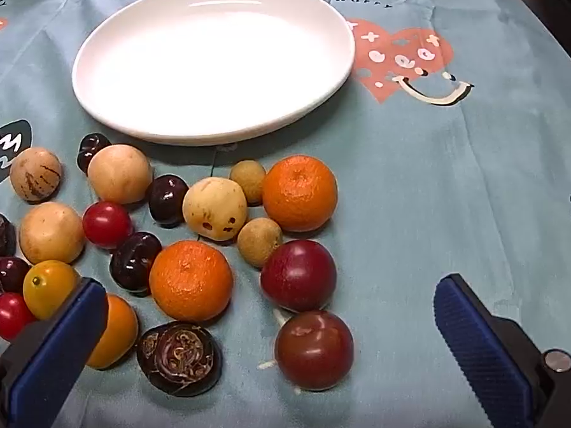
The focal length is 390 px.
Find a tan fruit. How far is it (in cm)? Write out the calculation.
Pixel: (216, 201)
Opposite edges: (184, 197), (246, 218)
Size in pixels = √((246 - 184)² + (218 - 197)²) = 65 px
Real size ≈ 3.8 cm
Depth = focal length × real size / size in pixels = 390 × 3.8 / 65 = 22.8 cm
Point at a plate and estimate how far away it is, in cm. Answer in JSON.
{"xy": [219, 61], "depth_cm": 35.9}
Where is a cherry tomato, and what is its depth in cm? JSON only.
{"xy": [7, 313], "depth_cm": 17.8}
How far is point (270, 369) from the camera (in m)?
0.187
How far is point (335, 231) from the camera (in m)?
0.247
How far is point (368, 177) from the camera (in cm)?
27.5
